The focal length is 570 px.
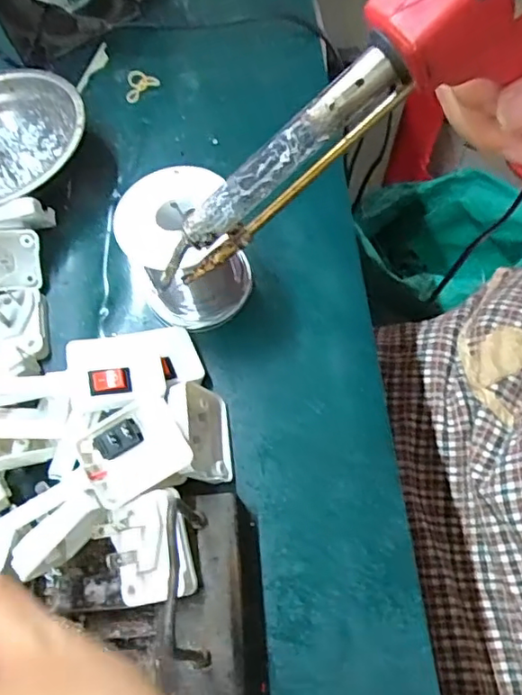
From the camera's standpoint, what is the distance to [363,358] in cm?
31.7

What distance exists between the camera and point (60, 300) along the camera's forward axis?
0.359 m

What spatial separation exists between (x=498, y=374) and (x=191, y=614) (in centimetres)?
26.1

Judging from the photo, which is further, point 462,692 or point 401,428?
point 401,428

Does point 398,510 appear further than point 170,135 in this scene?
No

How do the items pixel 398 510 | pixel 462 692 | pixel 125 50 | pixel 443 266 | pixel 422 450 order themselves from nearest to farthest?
pixel 398 510 < pixel 462 692 < pixel 422 450 < pixel 125 50 < pixel 443 266

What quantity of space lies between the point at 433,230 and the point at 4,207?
627 millimetres

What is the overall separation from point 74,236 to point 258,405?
7.11 inches

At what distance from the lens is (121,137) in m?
0.415

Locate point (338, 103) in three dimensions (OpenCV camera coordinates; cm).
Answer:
(2.4, -7.6, 18.0)

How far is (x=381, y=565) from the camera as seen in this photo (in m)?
0.274

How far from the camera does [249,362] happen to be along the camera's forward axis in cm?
32.8

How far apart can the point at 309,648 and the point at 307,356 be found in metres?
0.148

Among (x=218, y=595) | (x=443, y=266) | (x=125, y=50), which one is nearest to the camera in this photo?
(x=218, y=595)

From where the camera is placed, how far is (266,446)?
1.002ft

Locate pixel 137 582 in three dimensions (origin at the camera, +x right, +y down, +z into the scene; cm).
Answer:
(-5.7, 10.8, 25.7)

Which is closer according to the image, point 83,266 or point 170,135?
point 83,266

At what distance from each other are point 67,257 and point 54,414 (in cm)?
13.3

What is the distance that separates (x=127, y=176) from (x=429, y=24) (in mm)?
280

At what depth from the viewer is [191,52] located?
17.39 inches

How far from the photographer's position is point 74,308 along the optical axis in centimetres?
35.4

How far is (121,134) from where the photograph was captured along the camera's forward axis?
0.415 metres

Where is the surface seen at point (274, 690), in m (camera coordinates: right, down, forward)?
(0.006, 0.154, 0.253)
